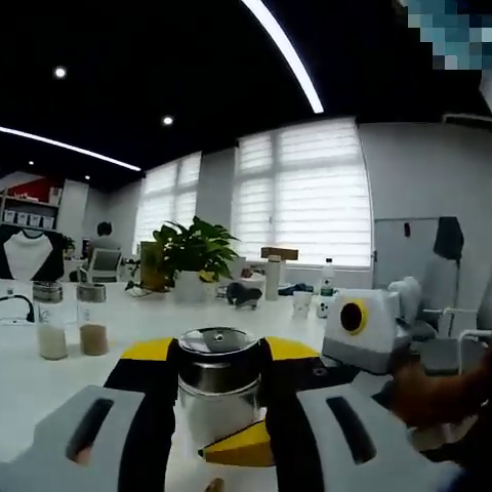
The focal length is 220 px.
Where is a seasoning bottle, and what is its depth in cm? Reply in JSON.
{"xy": [92, 296], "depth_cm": 30.2}
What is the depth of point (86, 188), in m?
4.46
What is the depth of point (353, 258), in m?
1.89
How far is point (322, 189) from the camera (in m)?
2.14
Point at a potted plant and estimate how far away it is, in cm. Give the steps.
Position in the image: (197, 253)
Edge pixels: (161, 267), (232, 250)
Apparent size = sqrt((232 - 161)^2 + (267 - 250)^2) = 73 px
Actual size: about 31.1 cm
Distance = focal length * actual size / apparent size = 220 * 31.1 / 73 = 93.7 cm
